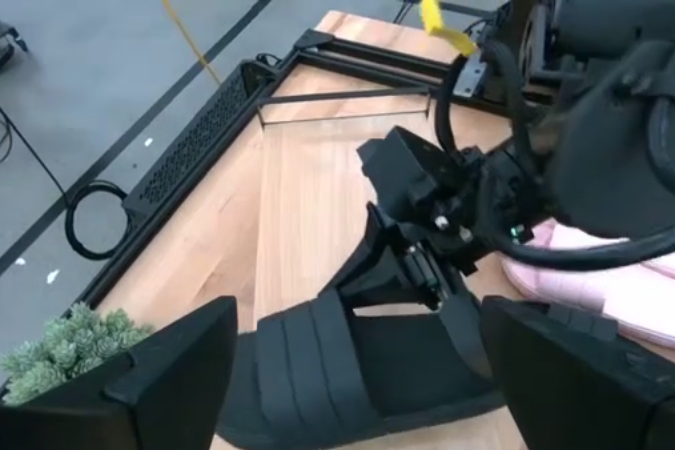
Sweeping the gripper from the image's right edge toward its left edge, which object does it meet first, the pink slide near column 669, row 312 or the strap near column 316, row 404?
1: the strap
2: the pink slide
2
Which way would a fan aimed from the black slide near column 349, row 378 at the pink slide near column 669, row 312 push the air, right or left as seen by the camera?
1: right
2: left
1
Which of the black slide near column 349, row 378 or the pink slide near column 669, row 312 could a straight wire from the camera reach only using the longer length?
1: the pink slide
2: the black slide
1
